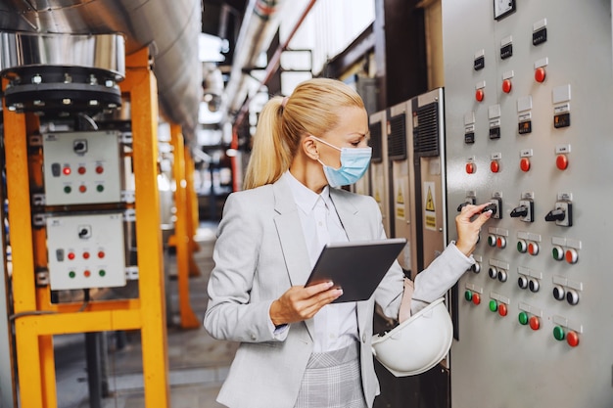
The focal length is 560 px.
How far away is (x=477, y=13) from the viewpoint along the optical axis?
88.4 inches

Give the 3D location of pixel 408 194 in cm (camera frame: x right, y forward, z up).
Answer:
(58, 317, 6)

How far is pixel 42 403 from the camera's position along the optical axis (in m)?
3.36

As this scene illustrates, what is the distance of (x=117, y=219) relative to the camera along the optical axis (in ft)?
11.0

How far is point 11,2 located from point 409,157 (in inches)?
79.0

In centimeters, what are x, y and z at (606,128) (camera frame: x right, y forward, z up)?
(84, 157, 21)

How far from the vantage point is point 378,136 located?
12.1ft

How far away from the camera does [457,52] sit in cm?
241

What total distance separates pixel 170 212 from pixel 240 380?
9.63 m

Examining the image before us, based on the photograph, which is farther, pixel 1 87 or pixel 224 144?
pixel 224 144

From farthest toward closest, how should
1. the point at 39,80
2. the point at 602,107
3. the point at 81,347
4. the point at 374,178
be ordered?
1. the point at 81,347
2. the point at 374,178
3. the point at 39,80
4. the point at 602,107

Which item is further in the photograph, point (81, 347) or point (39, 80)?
point (81, 347)

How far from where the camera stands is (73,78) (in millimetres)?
2623

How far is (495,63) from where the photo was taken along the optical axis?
6.95 feet

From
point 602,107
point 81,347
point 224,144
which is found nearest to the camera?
point 602,107

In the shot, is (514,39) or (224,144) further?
(224,144)

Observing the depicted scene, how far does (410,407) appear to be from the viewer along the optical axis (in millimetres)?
3268

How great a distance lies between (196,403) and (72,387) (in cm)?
124

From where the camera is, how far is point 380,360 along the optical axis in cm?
202

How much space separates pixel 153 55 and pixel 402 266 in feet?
6.28

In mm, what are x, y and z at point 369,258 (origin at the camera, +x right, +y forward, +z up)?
(166, 1476, -144)

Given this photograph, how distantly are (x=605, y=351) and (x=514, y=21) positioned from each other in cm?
115

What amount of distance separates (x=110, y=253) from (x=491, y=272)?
7.20 feet
